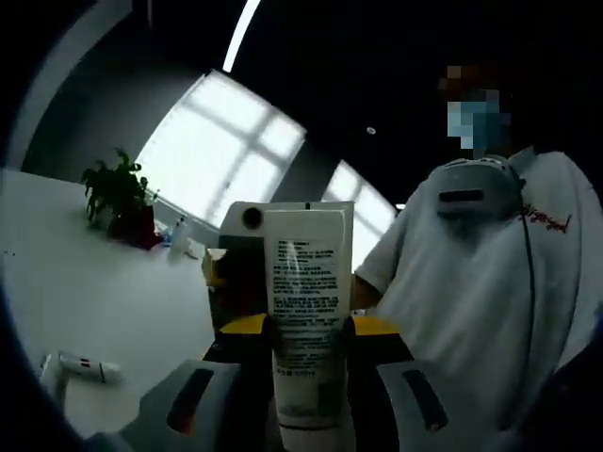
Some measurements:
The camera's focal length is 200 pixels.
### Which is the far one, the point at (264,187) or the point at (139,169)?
point at (264,187)

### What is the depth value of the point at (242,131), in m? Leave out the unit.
2.23

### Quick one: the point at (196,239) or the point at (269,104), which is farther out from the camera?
point at (269,104)

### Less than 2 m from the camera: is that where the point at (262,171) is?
No

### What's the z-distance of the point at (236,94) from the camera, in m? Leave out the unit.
2.12

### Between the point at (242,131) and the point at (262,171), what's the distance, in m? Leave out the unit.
0.60

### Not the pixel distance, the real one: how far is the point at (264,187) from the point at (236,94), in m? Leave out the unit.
1.36

